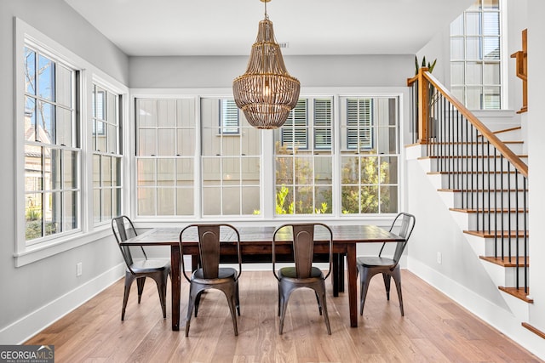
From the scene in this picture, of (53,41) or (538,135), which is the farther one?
(53,41)

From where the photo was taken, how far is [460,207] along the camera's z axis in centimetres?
385

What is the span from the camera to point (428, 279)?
452cm

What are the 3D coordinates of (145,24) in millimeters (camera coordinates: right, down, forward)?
(-1406, -1739, 4148)

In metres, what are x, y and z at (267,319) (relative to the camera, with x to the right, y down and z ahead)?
(-0.04, 1.23, 3.35)

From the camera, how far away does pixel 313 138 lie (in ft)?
17.6

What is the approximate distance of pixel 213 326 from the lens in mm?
3191

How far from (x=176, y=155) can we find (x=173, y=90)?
914mm

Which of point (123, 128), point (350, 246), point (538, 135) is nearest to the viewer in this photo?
point (538, 135)

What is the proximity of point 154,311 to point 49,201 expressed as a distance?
1.41 meters

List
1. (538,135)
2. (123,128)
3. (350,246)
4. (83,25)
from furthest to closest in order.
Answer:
(123,128), (83,25), (350,246), (538,135)

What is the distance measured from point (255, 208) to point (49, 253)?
8.88ft

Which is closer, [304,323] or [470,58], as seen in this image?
[304,323]

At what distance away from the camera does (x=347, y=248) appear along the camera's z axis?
321cm

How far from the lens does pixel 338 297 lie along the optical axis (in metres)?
3.97

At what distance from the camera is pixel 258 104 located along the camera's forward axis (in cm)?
318

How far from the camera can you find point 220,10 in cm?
382

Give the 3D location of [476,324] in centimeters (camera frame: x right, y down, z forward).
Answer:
(174, 122, 320)

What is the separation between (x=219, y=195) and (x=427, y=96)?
3025 mm

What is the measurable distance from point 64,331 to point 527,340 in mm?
3596

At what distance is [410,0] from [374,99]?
5.96 ft

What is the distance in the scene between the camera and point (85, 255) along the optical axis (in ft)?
13.1

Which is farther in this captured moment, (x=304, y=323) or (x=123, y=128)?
(x=123, y=128)
